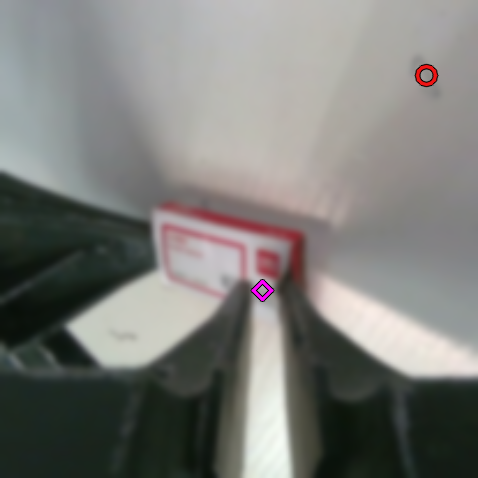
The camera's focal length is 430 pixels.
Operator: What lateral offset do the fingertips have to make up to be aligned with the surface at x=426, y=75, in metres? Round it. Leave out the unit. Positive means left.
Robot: -0.05
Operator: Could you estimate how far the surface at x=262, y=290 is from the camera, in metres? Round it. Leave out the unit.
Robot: 0.16
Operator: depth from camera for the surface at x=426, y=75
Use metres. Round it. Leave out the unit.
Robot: 0.12
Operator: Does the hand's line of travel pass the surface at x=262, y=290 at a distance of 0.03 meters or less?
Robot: yep
